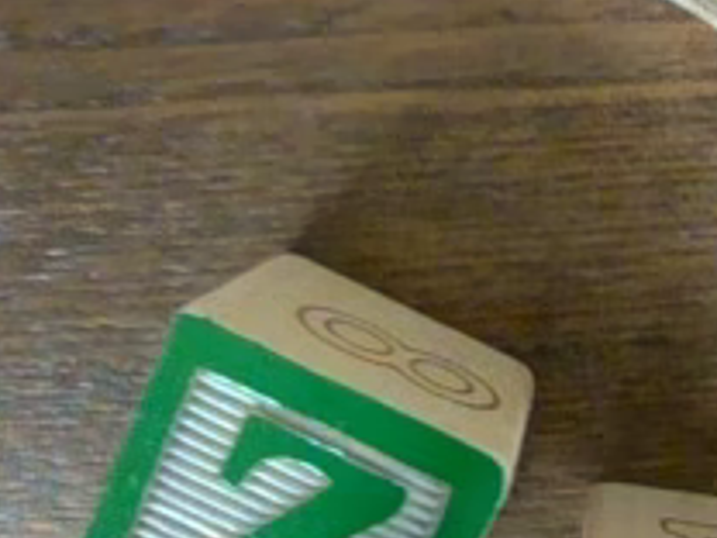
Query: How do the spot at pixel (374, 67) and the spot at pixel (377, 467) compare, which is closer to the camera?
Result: The spot at pixel (377, 467)
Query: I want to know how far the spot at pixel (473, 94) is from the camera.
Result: 11.7 centimeters
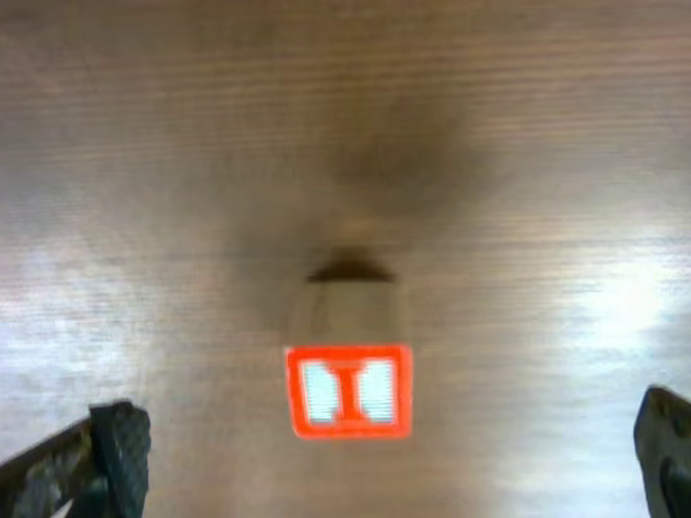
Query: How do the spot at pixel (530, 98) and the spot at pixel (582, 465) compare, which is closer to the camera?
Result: The spot at pixel (530, 98)
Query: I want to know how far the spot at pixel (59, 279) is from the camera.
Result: 13.5 centimeters
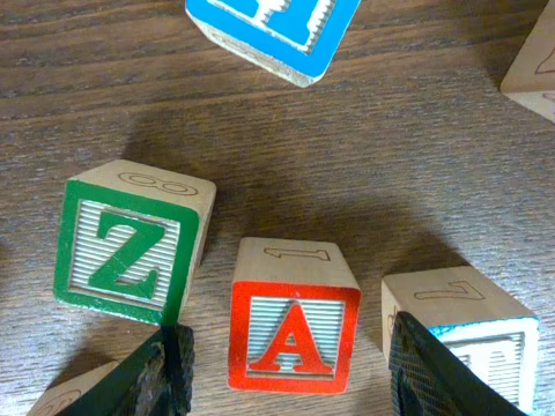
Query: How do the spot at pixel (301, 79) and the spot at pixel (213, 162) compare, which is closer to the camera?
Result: The spot at pixel (301, 79)
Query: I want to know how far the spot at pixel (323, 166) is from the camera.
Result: 11.3 centimeters
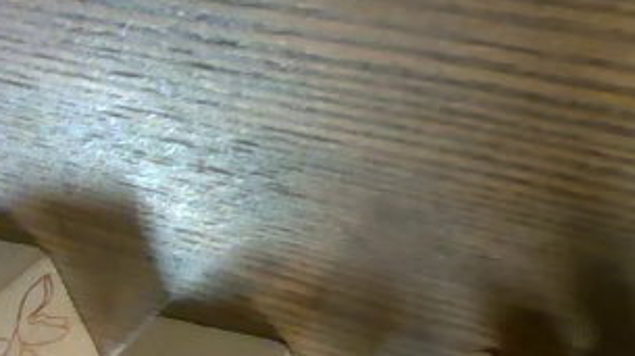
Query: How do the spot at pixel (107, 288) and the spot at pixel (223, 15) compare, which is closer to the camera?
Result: The spot at pixel (223, 15)
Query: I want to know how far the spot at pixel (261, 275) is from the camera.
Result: 11.3 centimeters
